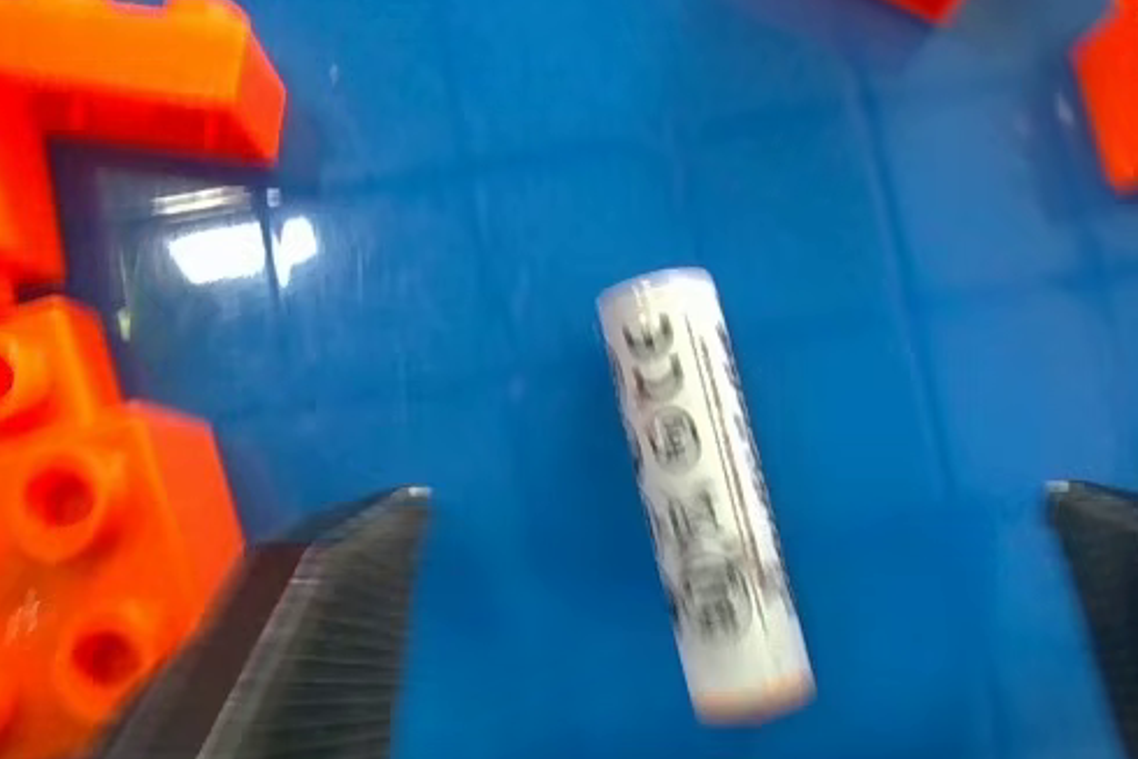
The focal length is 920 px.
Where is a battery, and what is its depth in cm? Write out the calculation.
Pixel: (700, 497)
Endpoints: (645, 511), (762, 482)
Size in pixels = √((762 − 645)² + (511 − 482)²) = 121 px
Real size ≈ 1.5 cm
Depth = focal length × real size / size in pixels = 920 × 1.5 / 121 = 11.4 cm
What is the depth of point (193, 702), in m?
0.064
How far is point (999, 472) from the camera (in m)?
0.127
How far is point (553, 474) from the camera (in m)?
0.126
